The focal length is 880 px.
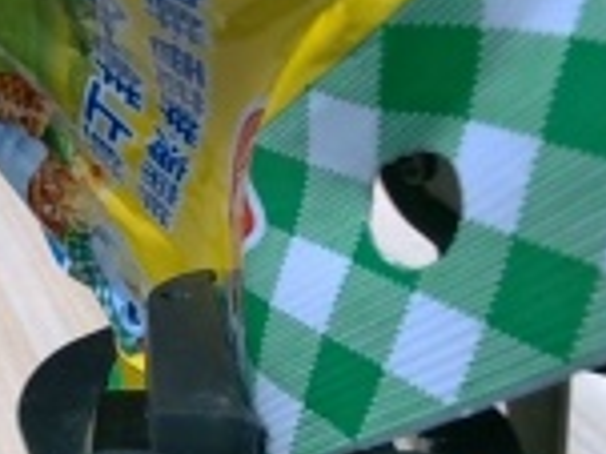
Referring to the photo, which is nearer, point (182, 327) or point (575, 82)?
point (575, 82)

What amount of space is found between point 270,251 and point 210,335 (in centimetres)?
1.4

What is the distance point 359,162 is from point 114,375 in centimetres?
9.6

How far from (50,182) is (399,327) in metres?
0.108

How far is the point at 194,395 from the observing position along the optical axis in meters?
0.080

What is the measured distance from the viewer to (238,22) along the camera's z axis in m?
0.083

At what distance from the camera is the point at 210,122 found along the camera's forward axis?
9.4 cm

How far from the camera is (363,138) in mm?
77

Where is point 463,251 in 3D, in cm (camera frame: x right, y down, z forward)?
(1.2, 0.2, 7.1)

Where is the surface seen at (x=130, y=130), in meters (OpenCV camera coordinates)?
(-0.024, -0.014, 0.122)

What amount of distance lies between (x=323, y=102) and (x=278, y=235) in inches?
0.50

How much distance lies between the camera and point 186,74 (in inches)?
3.67

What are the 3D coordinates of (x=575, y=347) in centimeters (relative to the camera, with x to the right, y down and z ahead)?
(1.9, 0.9, 6.6)

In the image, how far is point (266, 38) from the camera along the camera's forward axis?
0.267ft

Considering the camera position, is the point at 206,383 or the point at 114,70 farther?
the point at 114,70

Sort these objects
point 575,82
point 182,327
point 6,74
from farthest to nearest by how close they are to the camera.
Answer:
1. point 6,74
2. point 182,327
3. point 575,82

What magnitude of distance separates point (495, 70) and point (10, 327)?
0.851 ft

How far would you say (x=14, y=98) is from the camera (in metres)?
0.160

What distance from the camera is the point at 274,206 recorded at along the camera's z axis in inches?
3.20

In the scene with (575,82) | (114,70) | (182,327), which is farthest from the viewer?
(114,70)

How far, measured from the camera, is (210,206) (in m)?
0.106

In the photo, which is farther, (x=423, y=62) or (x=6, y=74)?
(x=6, y=74)
